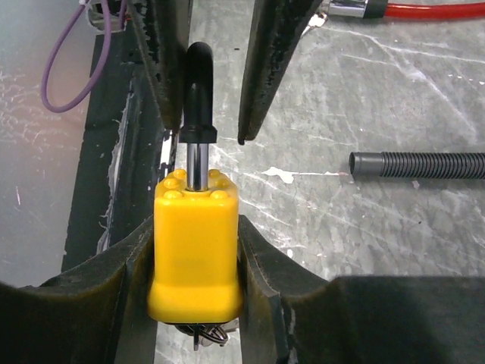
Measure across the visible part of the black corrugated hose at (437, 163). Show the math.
Real size ~ 2.4 cm
Endpoints: (437, 153), (438, 178)
Size in pixels = sqrt((438 - 437)**2 + (178 - 153)**2) = 25 px
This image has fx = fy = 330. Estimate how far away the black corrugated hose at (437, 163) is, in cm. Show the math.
Distance from the camera = focal length * real size / size in pixels = 330 * 2.4 / 25 = 31.7 cm
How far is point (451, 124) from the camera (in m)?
0.332
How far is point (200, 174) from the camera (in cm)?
9.4
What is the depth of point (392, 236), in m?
0.319
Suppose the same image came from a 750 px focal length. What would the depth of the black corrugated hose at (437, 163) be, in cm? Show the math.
Distance from the camera = focal length * real size / size in pixels = 750 * 2.4 / 25 = 72.0 cm
